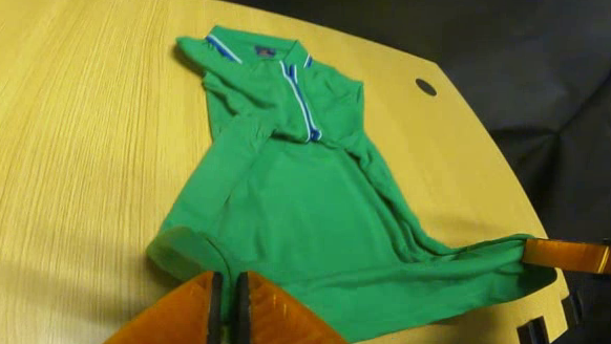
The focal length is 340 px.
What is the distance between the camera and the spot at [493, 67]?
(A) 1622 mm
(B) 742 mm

B

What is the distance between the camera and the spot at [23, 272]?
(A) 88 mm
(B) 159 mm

B

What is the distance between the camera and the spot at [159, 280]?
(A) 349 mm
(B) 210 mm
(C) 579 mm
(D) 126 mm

B

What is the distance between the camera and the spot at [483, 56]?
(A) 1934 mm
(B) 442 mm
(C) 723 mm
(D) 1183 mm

C

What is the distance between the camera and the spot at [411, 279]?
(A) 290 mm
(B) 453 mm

A

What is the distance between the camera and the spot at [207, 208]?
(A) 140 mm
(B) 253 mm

B

